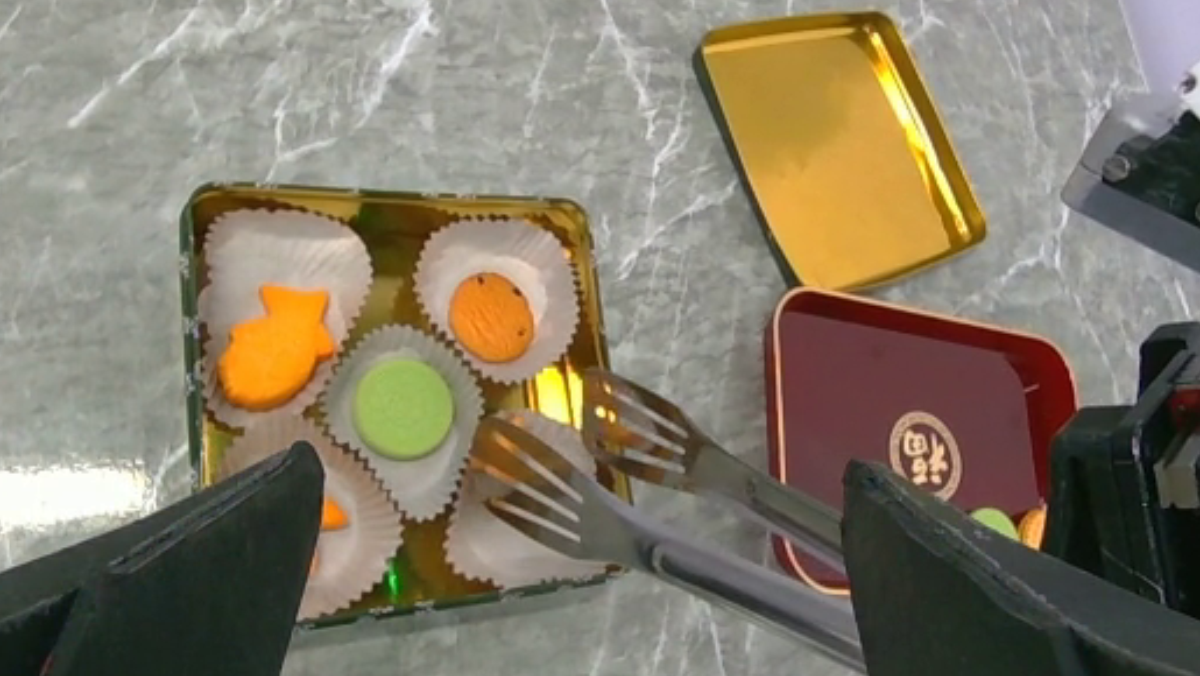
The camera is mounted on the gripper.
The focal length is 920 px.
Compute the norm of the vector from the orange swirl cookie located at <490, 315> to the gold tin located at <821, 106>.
around 28.4 cm

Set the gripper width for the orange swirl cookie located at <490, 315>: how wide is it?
around 4.2 cm

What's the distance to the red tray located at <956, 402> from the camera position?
around 56.1 cm

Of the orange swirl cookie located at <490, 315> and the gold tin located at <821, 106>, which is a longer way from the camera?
the gold tin

